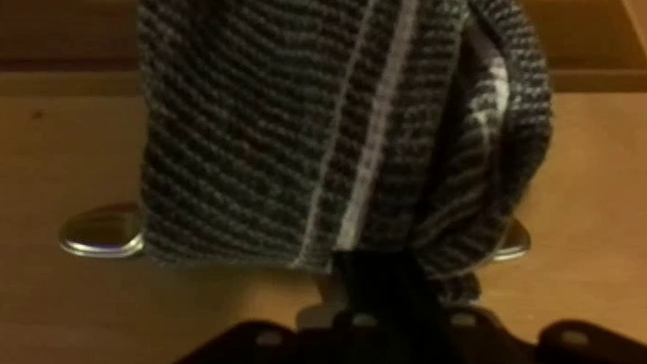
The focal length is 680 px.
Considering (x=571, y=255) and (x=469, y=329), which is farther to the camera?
(x=571, y=255)

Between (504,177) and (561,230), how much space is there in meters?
0.057

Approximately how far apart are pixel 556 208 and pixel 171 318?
0.396 ft

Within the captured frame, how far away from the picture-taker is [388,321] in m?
0.124

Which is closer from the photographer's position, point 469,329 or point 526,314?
point 469,329

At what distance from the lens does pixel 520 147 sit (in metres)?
0.162

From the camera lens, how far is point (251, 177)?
0.155 meters

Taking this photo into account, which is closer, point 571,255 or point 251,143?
point 251,143

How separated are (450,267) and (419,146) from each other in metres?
0.032

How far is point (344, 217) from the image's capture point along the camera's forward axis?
0.154m

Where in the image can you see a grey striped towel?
[299, 90]

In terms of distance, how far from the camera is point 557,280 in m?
0.198

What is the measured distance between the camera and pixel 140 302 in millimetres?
179

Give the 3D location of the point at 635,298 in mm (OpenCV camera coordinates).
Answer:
(87, 33, 197)

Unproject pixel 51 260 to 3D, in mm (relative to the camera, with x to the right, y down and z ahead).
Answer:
(-78, 22, 186)

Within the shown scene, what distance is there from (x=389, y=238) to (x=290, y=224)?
0.90 inches

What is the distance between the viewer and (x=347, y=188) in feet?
0.501

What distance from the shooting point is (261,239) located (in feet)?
0.517
